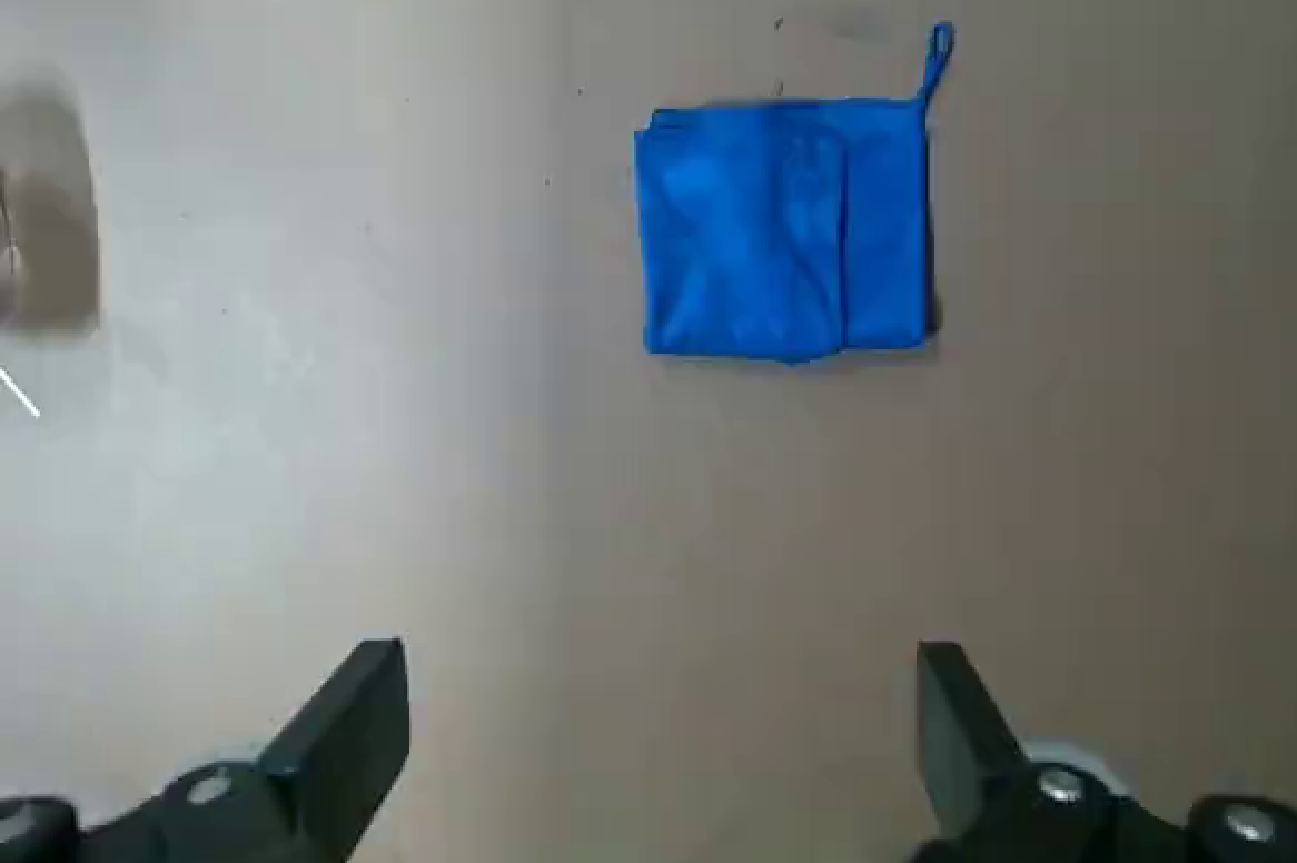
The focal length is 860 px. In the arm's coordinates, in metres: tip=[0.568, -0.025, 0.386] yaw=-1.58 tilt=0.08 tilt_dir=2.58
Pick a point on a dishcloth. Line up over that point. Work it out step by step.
Dishcloth: pixel (779, 230)
Spot straight below the gripper: (727, 329)
Offset right in the picture ≈ 0.031 m
Offset up in the picture ≈ 0.059 m
Picture right, in the arm's axes = (cos(yaw), sin(yaw)) = (cos(-1.58), sin(-1.58)) = (-0.009, -1.000)
Picture up, in the arm's axes = (-sin(yaw), cos(yaw)) = (1.000, -0.009)
Move = offset right × picture right + offset up × picture up = 0.031 × (-0.009, -1.000) + 0.059 × (1.000, -0.009) = (0.059, -0.032) m
New position = tip + move = (0.568, -0.025) + (0.059, -0.032) = (0.627, -0.057) m
Length of the move = √(0.059² + (-0.032)²) = 0.067 m
Lined up already (within 0.02 m)? 0.067 ≥ 0.02, so no
